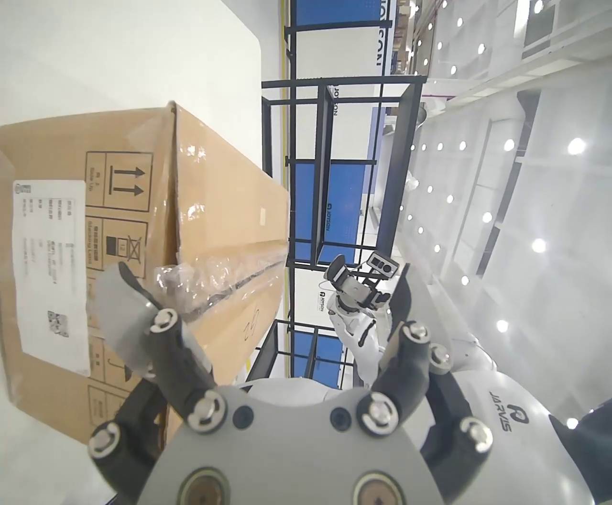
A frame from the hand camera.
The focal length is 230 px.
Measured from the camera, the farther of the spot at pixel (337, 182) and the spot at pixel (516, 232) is the spot at pixel (516, 232).
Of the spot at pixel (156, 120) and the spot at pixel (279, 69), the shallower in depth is the spot at pixel (156, 120).
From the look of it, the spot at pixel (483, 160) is 14 feet from the camera.
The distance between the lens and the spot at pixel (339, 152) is 9 feet.
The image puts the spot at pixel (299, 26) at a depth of 8 feet.
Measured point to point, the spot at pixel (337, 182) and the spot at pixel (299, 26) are 6 feet apart.
